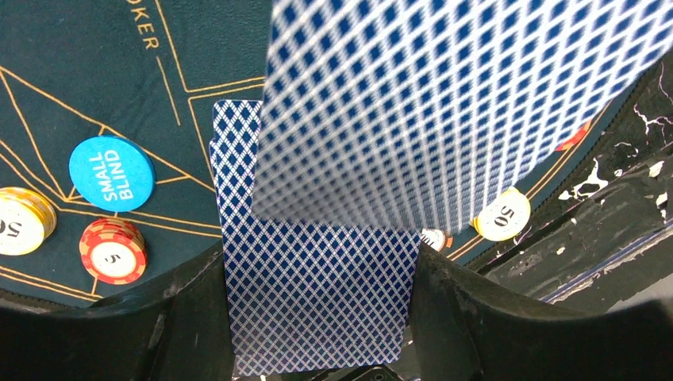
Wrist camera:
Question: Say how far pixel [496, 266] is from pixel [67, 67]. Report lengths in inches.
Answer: Roughly 13.3 inches.

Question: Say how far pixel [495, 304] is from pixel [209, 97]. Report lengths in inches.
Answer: Roughly 7.6 inches.

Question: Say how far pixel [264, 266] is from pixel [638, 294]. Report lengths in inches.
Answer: Roughly 15.2 inches.

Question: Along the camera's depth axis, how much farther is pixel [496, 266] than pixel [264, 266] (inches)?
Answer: Roughly 7.3 inches.

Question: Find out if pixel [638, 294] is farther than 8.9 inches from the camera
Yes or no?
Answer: Yes.

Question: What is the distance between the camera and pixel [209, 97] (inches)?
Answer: Roughly 8.2 inches.

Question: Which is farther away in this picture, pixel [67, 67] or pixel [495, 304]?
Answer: Pixel [67, 67].

